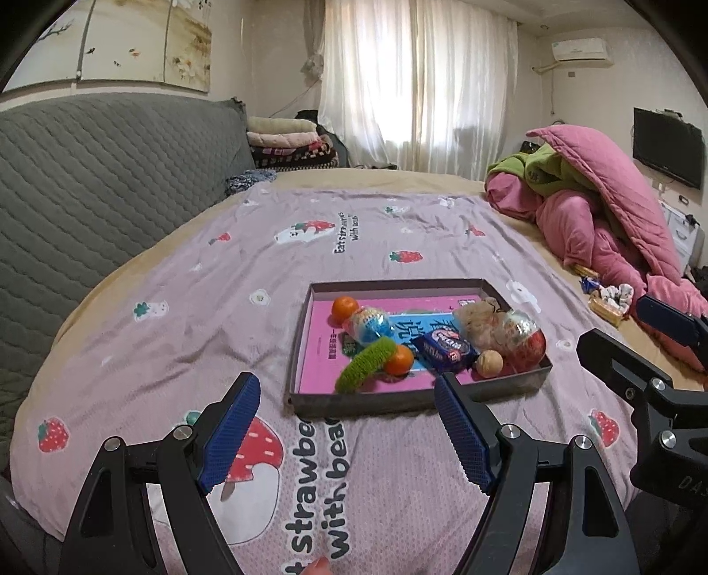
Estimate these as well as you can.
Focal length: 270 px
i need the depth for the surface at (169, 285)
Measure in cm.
47.3 cm

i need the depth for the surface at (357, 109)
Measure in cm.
223.0 cm

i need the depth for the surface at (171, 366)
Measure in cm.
30.7 cm

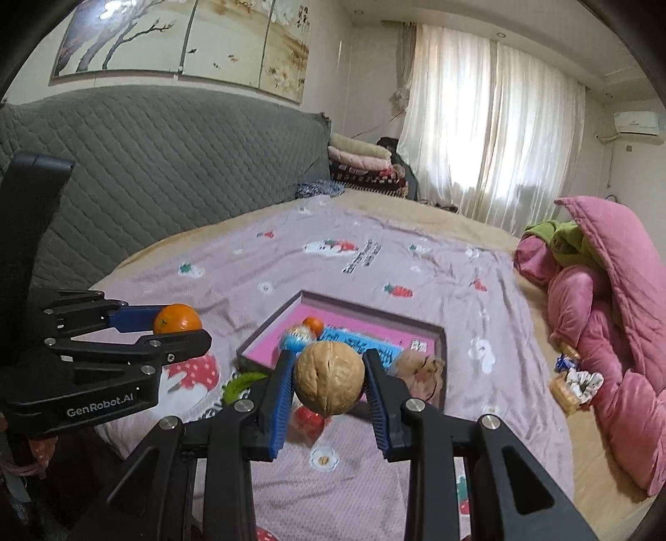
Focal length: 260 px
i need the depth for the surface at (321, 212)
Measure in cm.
108.6 cm

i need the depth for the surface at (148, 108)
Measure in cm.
50.5 cm

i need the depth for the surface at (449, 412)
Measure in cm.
32.0 cm

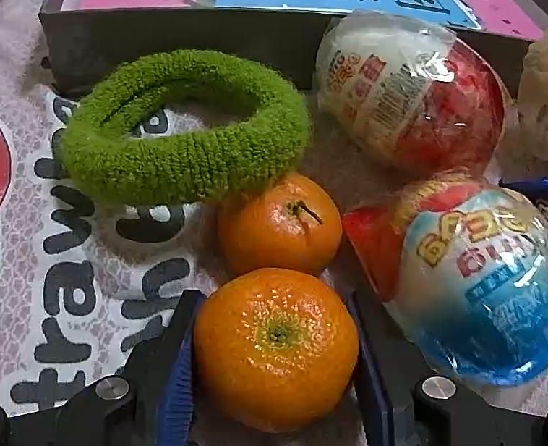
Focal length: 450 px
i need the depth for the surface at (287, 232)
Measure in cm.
12.8 cm

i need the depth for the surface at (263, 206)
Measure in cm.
13.0 cm

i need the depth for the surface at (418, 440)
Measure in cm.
7.1 cm

